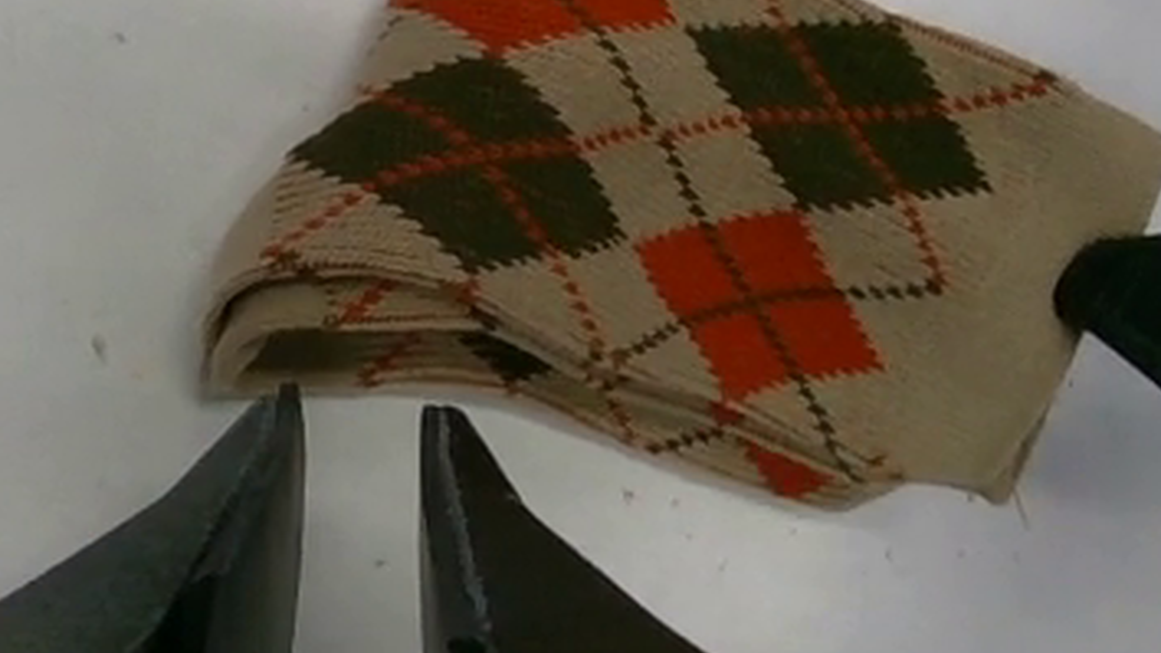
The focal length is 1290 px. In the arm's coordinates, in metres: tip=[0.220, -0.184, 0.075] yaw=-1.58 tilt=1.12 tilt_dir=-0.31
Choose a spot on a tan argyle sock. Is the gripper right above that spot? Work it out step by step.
Tan argyle sock: pixel (647, 185)
Spot straight below the gripper: (157, 440)
Gap right in the image ≈ 0.068 m
Gap up in the image ≈ 0.043 m
Image right, in the arm's axes = (cos(yaw), sin(yaw)) = (cos(-1.58), sin(-1.58)) = (-0.009, -1.000)
Image up, in the arm's axes = (-sin(yaw), cos(yaw)) = (1.000, -0.009)
Move = gap right * image right + gap up * image up = 0.068 * (-0.009, -1.000) + 0.043 * (1.000, -0.009) = (0.042, -0.068) m
Goal = tip + move = (0.220, -0.184) + (0.042, -0.068) = (0.262, -0.252) m
Length of the move = sqrt(0.042^2 + (-0.068)^2) = 0.080 m
Lined up (within 0.02 m)? 0.080 >= 0.02, so no
